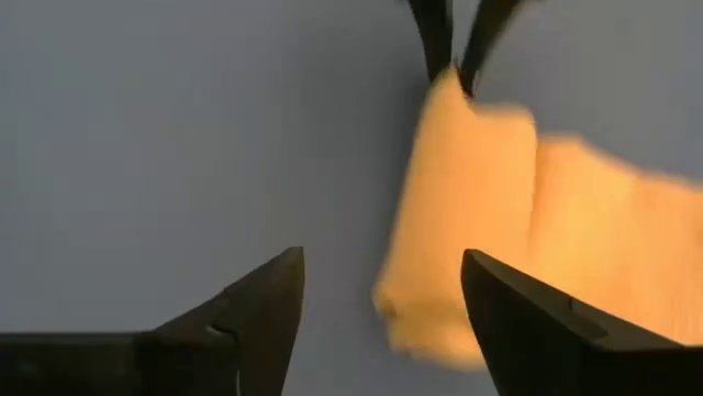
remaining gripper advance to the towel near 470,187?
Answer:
2.9in
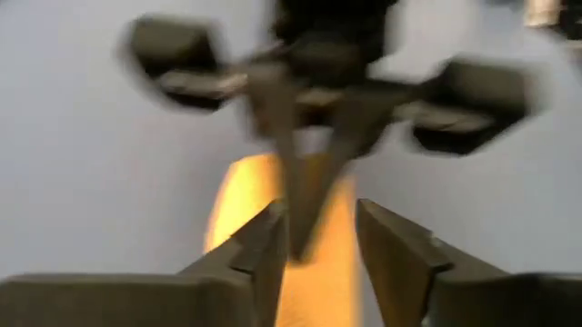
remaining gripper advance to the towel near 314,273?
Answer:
0.3in
